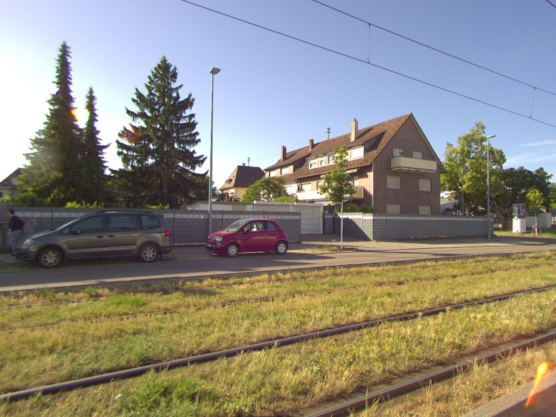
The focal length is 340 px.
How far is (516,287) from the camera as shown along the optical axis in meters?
7.82

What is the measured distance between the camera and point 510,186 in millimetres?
48164

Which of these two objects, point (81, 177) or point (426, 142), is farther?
point (426, 142)

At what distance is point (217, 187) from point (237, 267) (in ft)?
168

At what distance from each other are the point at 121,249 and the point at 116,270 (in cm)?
239

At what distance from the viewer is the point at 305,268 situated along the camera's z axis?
949cm

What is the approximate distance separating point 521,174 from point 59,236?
5654 centimetres

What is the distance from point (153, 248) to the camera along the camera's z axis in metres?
11.8

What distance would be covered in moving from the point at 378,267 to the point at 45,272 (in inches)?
352

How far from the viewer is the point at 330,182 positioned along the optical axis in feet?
55.5

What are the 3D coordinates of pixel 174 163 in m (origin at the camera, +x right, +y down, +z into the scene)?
(-11.63, -4.88, 37.73)

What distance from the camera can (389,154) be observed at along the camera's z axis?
34297 mm

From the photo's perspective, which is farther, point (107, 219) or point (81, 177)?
point (81, 177)

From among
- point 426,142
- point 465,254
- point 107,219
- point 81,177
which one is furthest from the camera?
point 426,142

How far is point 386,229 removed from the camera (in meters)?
24.8

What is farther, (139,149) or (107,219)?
(139,149)

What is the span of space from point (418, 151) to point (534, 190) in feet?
56.7

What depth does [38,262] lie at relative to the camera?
10157 mm

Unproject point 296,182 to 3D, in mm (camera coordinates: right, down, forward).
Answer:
(2338, -3243, 44373)

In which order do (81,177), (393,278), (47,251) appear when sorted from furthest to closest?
(81,177)
(47,251)
(393,278)

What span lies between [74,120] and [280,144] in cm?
3304

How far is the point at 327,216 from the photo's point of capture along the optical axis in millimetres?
27082

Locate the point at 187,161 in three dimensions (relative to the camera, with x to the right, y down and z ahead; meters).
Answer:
(-10.30, -5.10, 38.31)
